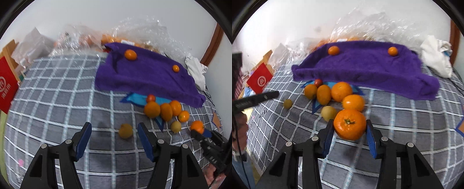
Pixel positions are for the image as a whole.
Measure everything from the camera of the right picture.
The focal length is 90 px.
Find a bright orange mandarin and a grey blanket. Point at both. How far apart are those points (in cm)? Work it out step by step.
Bright orange mandarin: pixel (349, 124), depth ~ 9.6 cm
Grey blanket: pixel (398, 120), depth ~ 12.8 cm
Gap in the image plane ~ 8.1 cm
Depth gap = 12.8 - 9.6 = 3.2 cm
Distance = sqrt(gap in the image plane**2 + depth gap**2) = sqrt(8.1**2 + 3.2**2) = 8.7 cm
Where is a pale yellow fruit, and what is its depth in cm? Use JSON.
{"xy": [328, 113], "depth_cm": 14.0}
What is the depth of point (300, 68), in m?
0.23
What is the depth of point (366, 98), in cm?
16.8
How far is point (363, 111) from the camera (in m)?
0.15
